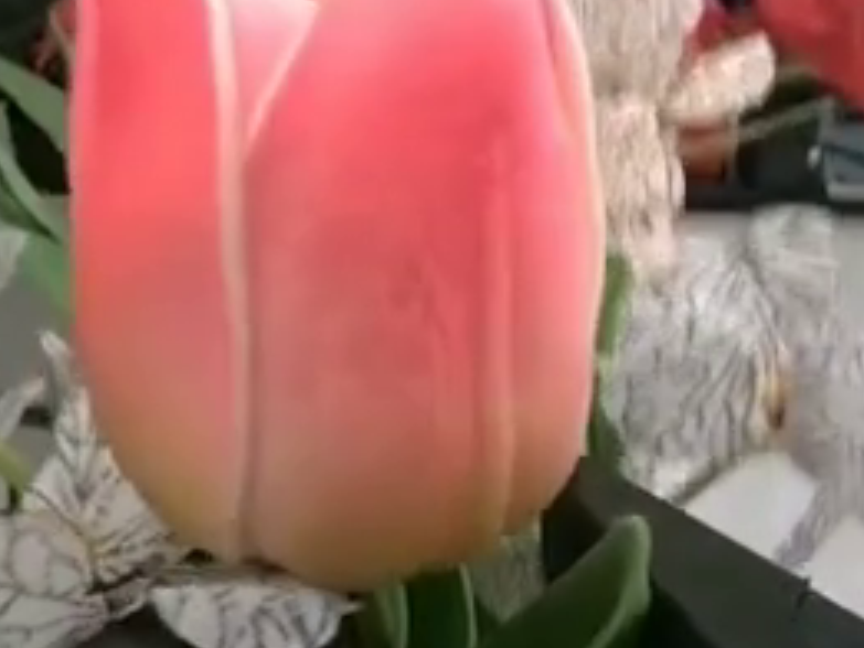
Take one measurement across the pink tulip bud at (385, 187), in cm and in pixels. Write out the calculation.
True size ≈ 3.9 cm
Opposite edges: (72, 201), (598, 179)
Size in the image = sqrt((598 - 72)^2 + (201 - 179)^2) = 526 px
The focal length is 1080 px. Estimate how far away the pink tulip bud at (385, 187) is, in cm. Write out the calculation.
Depth = focal length * true size / size in the image = 1080 * 3.9 / 526 = 8.0 cm
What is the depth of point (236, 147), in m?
0.073
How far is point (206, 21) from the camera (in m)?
0.074
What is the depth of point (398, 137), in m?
0.074
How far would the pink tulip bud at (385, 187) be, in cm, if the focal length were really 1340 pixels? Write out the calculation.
Depth = focal length * true size / size in the image = 1340 * 3.9 / 526 = 9.9 cm
